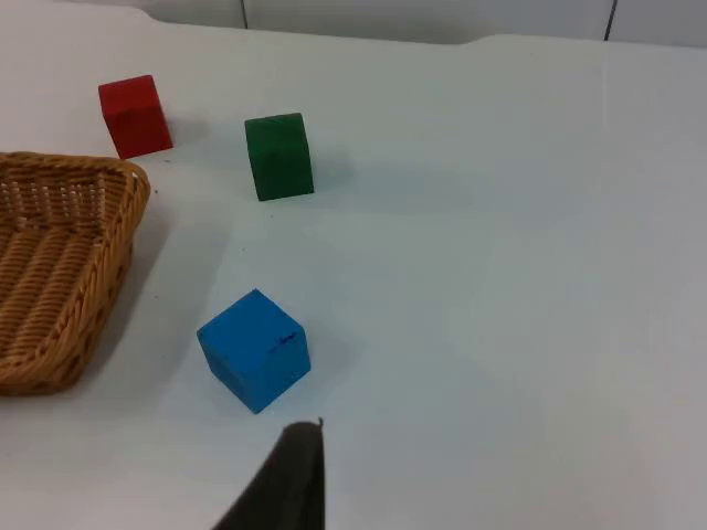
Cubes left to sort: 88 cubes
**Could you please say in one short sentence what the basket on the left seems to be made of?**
The basket seems to be made of woven wicker.

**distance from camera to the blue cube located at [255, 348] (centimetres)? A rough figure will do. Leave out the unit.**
41

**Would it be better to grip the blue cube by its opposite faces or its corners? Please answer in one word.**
Faces

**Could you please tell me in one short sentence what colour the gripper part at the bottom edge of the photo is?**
The visible gripper part is black.

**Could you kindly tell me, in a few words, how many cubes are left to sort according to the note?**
88 cubes

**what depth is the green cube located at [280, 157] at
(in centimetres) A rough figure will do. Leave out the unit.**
54

